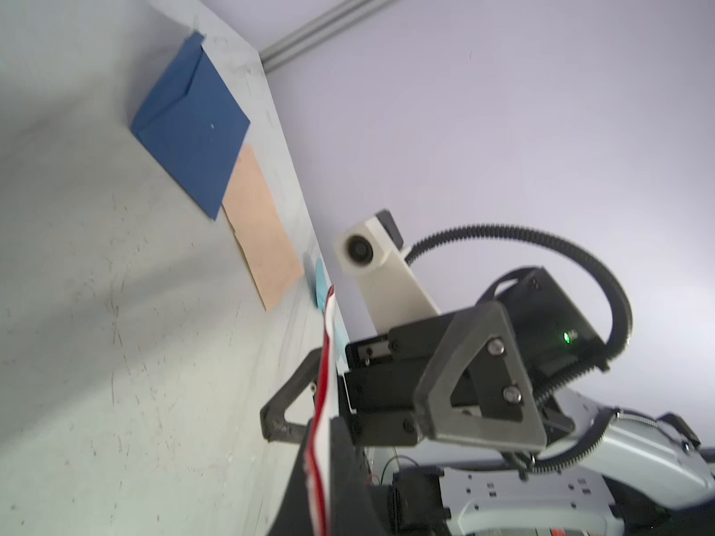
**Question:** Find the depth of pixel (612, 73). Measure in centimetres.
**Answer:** 56.8

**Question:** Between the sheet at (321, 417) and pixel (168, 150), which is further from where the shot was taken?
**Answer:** pixel (168, 150)

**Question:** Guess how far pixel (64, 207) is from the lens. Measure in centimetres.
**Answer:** 18.0

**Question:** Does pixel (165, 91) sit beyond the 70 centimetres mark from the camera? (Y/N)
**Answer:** N.

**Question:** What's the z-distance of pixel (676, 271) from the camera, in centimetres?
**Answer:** 62.1

